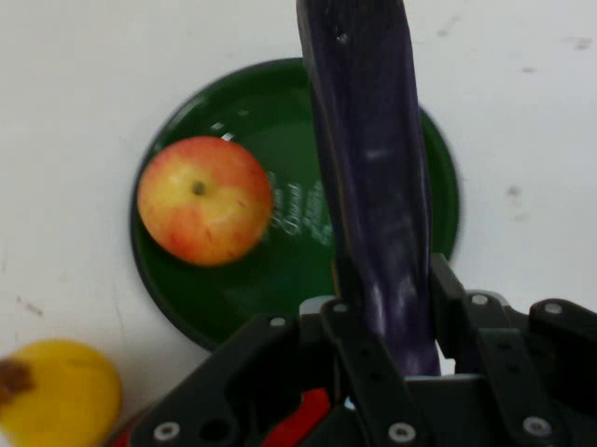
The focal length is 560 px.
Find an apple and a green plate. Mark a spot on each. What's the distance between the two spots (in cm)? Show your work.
Apple: at (203, 191), depth ≈ 34.4 cm
Green plate: at (257, 106), depth ≈ 42.3 cm
Difference in the image plane ≈ 7.3 cm
Depth difference = 42.3 − 34.4 = 7.9 cm
Total distance = √(difference in the image plane² + depth difference²) = √(7.3² + 7.9²) = 10.8 cm
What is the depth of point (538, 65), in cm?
42.5
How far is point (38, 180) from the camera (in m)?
0.433
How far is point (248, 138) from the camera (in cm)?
42.3
